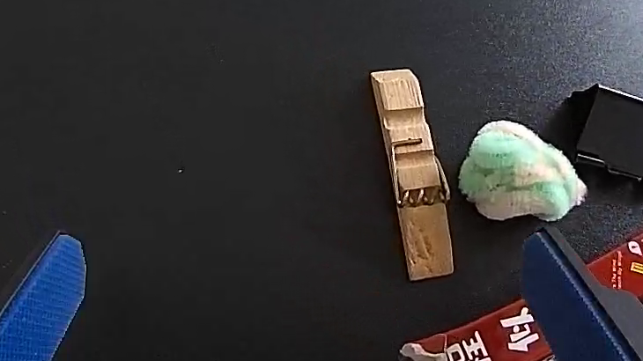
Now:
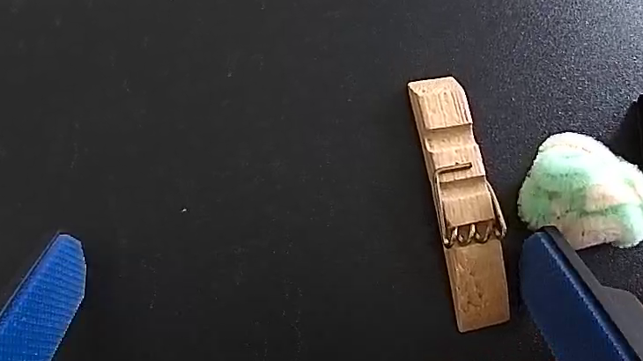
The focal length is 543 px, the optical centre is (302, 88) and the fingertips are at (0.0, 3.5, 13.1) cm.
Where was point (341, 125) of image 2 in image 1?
[313, 105]
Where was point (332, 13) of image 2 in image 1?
[309, 13]
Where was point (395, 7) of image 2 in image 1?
[362, 9]
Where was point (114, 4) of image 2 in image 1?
[119, 0]
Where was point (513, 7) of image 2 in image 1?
[464, 13]
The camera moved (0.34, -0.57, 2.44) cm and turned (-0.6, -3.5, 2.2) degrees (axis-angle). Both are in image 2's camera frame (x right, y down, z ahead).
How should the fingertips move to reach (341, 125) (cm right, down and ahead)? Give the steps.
Match in image 1: (313, 105)
Lens distortion: small
Without the rotation = (313, 105) rotated by (0.6, 3.5, -2.2) degrees = (347, 98)
Shift in y = 98 - 125 = -27 px
Pixels from centre = 98 - 88 = 10 px
Depth = (focal length × move down - pixels from centre × move ahead) / shift = (543 × (-0.57) - 10 × 2.44) / (-27) = (-309.51 - 24.4) / (-27) = -333.91 / (-27) = 12.4 cm
Right of the camera = (x - centre x) × depth / focal length = (341 - 302) × 12.4 / 543 = 0.9 cm
Down from the camera = (y - centre y) × depth / focal length = (125 - 88) × 12.4 / 543 = 0.8 cm
Offset = (right, down, depth) - fingertips = (0.9, 0.8, 12.4) - (0.0, 3.5, 13.1) = (0.9, -2.7, -0.7) cm
Between the fingers? no
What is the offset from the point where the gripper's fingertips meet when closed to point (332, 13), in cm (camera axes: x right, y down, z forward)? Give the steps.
Match in image 1: (309, 13)
Lens distortion: small
Without the rotation = (309, 13) rotated by (0.6, 3.5, -2.2) degrees = (339, 6)
Shift in x = 339 - 332 = 7 px, too small to triangulate
Estimated depth ≈ 13.7 cm
Right of the camera = (x - centre x) × depth / focal length = (332 - 302) × 13.7 / 543 = 0.8 cm
Down from the camera = (y - centre y) × depth / focal length = (13 - 88) × 13.7 / 543 = -1.9 cm
Offset = (right, down, depth) - fingertips = (0.8, -1.9, 13.7) - (0.0, 3.5, 13.1) = (0.8, -5.4, 0.6) cm
Between the fingers? no
